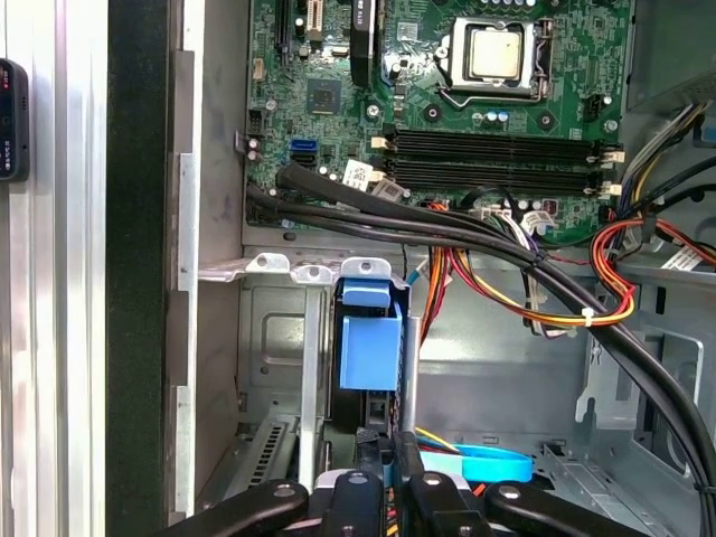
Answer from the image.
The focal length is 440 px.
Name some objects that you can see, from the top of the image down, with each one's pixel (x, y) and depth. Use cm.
- black memory slot: [282, 27]; 27.8 cm
- green motherboard: [302, 85]; 28.4 cm
- black memory slot: [425, 144]; 28.3 cm
- black electronic device: [15, 148]; 28.9 cm
- black memory slot: [411, 175]; 28.2 cm
- black cable bundle: [377, 219]; 22.1 cm
- blue plastic latch: [356, 292]; 15.1 cm
- blue plastic latch: [370, 347]; 15.6 cm

